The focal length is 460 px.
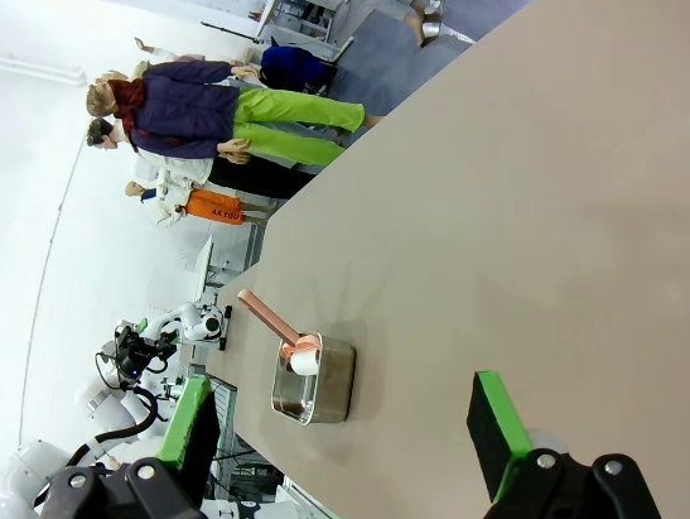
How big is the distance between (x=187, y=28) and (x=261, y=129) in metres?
2.69

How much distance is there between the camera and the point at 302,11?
15.014 ft

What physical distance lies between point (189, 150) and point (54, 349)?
314.8 cm

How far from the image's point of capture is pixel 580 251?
319mm

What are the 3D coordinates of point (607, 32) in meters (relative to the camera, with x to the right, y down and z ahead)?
(0.230, -0.201, 0.322)

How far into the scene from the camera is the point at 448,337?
44.3 cm

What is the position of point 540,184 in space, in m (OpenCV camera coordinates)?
(0.171, -0.066, 0.373)

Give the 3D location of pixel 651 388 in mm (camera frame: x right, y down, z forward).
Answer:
(194, 80, 236)

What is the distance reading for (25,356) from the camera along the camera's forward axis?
3778mm

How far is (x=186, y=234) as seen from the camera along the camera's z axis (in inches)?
185.76

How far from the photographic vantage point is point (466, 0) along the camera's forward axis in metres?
2.17

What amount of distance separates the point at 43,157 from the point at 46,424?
2.81 meters

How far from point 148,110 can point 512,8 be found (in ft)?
5.86

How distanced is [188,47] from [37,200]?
2257 millimetres

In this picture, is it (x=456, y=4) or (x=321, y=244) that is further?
(x=456, y=4)

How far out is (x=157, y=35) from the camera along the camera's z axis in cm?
404.5

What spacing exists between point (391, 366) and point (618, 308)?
0.971 feet

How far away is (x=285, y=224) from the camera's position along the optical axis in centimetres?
110.0

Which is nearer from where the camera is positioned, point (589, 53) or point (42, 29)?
point (589, 53)

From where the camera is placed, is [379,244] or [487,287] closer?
[487,287]

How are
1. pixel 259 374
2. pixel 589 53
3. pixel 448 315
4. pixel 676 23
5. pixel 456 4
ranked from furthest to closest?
1. pixel 456 4
2. pixel 259 374
3. pixel 448 315
4. pixel 589 53
5. pixel 676 23

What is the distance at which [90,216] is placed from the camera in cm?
429.2

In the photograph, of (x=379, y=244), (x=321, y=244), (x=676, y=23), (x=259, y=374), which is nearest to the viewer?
(x=676, y=23)
